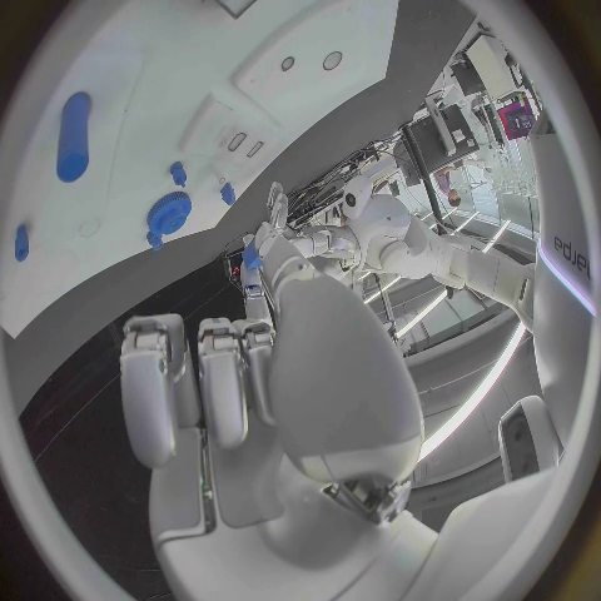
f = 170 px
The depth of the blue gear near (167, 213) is 0.160 m.
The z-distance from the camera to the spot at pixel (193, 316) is 0.762 m.
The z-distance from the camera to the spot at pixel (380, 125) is 0.314 m.
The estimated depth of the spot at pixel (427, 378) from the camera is 2.364 m.
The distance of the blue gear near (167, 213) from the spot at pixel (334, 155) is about 0.428 m.
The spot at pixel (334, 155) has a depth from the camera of 0.397 m.
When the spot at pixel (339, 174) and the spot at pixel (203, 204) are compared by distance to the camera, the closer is the spot at pixel (203, 204).
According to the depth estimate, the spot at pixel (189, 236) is 0.296 m from the camera.
